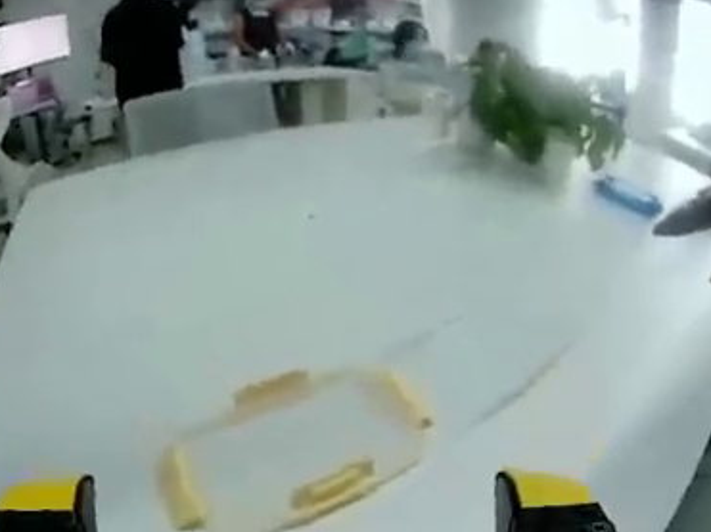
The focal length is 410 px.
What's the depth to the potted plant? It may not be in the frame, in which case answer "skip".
I'd say 75.4 cm.
